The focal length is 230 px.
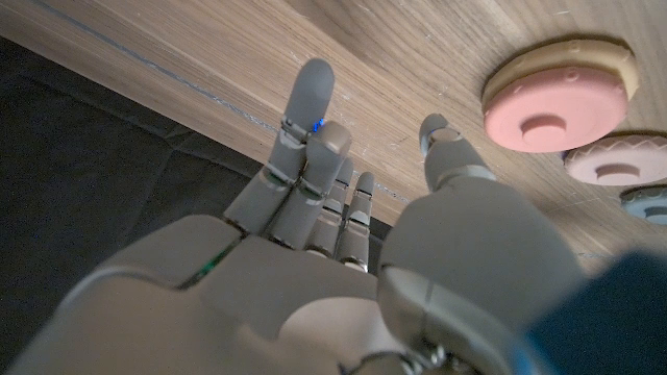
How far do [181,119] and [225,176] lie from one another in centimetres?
15.9

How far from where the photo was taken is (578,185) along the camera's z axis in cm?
28.2

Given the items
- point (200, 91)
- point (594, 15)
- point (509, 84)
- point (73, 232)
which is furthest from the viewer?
point (73, 232)

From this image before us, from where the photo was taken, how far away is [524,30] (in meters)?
0.163

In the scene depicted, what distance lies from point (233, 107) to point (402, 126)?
0.297 meters

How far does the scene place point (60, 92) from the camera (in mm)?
527

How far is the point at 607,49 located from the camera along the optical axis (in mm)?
152

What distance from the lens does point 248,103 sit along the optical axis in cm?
38.3

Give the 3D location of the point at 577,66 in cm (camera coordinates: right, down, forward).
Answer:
(16.3, -8.2, 15.8)

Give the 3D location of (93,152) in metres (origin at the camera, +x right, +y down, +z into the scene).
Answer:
(-0.557, -0.092, 0.532)

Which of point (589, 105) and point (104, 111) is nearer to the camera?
point (589, 105)

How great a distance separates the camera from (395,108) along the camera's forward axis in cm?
27.5

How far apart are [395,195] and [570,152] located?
0.300 m

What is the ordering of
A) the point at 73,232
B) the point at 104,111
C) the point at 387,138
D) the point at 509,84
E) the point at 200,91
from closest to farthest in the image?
the point at 509,84 < the point at 387,138 < the point at 200,91 < the point at 73,232 < the point at 104,111

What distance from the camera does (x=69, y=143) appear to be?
1.705 feet

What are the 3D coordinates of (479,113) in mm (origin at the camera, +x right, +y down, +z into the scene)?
(146, -78, 238)

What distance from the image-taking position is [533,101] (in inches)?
6.63

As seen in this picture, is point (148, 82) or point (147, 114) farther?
point (147, 114)

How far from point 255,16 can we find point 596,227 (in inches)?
20.73

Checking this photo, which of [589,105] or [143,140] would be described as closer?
[589,105]

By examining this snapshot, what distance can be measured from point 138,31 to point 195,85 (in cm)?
9.0

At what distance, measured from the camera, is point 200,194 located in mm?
605
